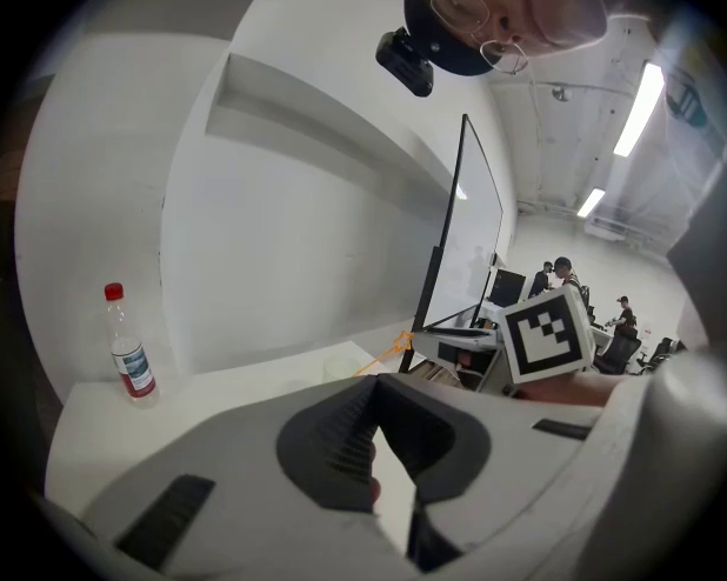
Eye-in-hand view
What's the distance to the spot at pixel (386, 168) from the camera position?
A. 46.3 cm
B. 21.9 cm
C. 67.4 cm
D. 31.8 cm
C
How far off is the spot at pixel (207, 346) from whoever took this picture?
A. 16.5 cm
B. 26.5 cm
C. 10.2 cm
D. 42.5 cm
D
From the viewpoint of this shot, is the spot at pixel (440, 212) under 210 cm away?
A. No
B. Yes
B
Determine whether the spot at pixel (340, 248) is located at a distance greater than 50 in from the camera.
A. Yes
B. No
B
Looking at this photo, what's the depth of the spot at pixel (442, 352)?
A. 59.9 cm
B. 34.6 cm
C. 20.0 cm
C
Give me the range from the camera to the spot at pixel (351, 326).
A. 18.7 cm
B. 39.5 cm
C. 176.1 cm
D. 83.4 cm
D
